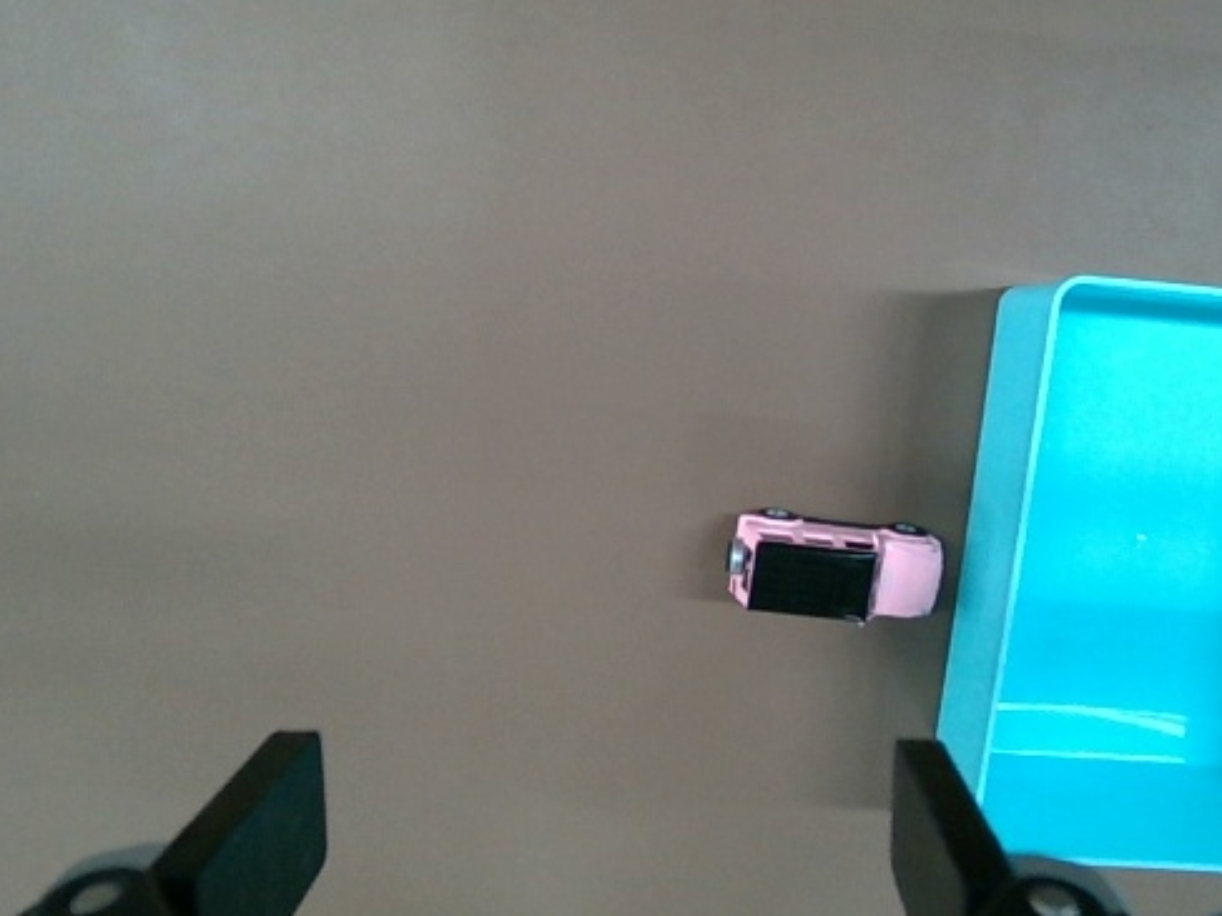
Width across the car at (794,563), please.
That'd be about 5.6 cm.
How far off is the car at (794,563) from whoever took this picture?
55.2 cm from the camera.
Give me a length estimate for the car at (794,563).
It's 12.7 cm long.
